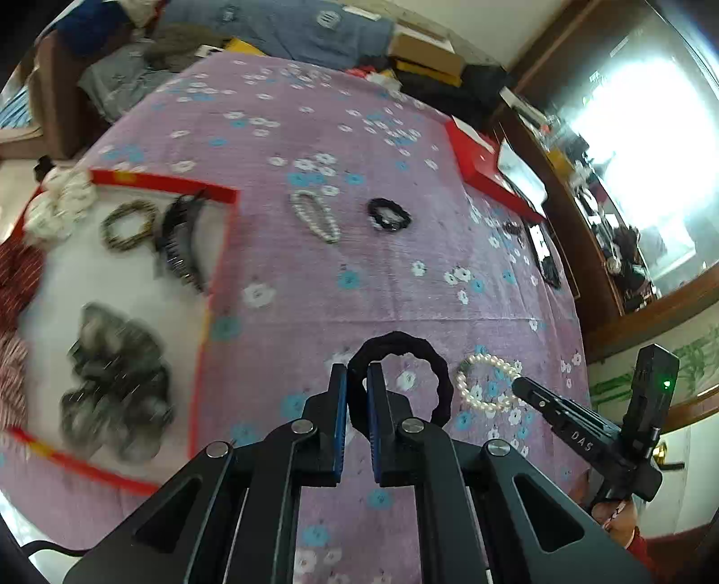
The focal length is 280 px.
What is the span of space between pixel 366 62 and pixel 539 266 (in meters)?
1.30

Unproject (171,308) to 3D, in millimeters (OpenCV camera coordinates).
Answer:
(-152, 7, 188)

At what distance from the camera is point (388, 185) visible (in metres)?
0.36

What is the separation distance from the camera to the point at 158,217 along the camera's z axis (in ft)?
0.67

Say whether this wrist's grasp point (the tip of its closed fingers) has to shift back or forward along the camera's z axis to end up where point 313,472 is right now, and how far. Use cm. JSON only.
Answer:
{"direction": "back", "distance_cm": 6.5}

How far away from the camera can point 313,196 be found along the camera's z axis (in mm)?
301

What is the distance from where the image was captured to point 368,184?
348mm

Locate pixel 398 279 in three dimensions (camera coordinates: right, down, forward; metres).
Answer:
(0.045, -0.023, 0.300)

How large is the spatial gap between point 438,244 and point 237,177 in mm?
265

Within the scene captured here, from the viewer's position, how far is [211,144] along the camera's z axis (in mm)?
276

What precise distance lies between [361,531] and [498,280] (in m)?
0.37

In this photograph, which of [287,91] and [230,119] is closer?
[230,119]

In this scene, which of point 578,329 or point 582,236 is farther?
point 582,236

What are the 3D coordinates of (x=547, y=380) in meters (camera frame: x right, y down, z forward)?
(0.294, 0.124, 0.342)

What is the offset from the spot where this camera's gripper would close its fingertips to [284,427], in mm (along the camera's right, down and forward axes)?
(-23, 5, -53)

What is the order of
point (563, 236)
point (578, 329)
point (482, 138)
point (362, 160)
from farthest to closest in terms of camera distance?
point (563, 236), point (482, 138), point (578, 329), point (362, 160)

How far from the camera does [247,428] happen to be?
0.602 ft

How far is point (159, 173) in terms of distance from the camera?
232 millimetres

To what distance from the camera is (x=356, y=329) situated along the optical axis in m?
0.26

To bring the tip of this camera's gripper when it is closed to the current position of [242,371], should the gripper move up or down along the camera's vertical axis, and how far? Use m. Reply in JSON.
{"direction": "down", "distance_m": 0.022}

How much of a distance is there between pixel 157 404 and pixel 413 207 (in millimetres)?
365

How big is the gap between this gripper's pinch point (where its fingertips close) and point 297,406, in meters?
0.10

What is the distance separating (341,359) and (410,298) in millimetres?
105

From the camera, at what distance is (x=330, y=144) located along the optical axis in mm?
356

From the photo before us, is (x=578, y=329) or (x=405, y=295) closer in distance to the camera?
(x=405, y=295)

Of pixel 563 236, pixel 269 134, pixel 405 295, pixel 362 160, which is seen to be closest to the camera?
pixel 405 295

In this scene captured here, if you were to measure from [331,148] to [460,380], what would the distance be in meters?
0.35
